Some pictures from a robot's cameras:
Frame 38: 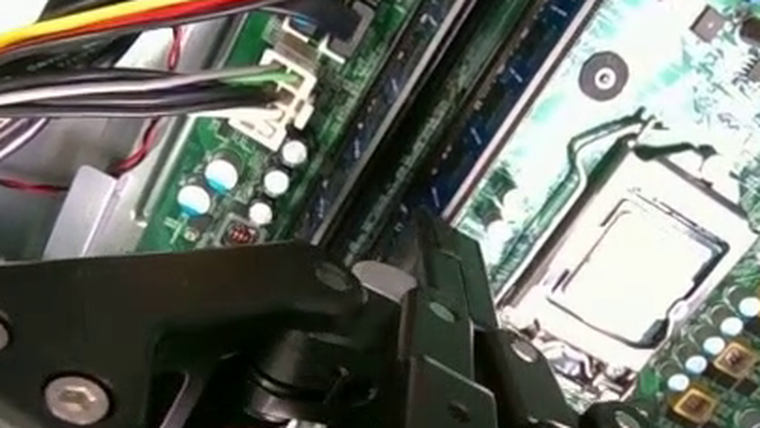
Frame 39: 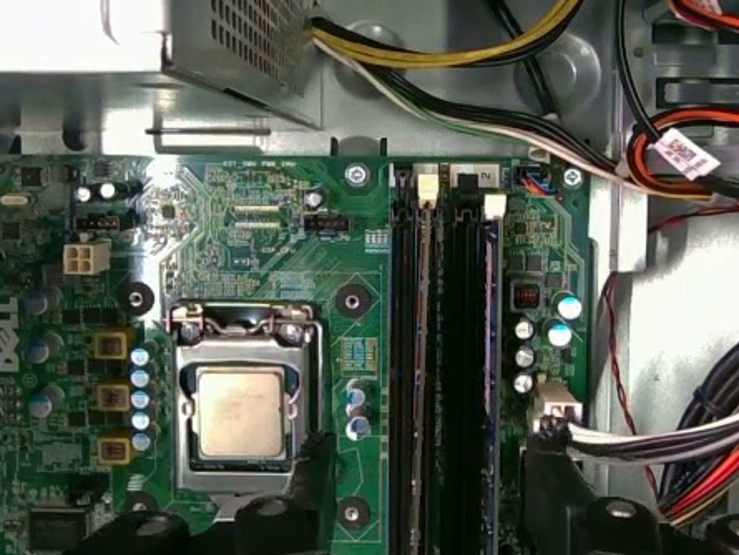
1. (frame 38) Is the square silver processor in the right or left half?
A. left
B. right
B
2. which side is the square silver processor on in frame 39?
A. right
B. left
B
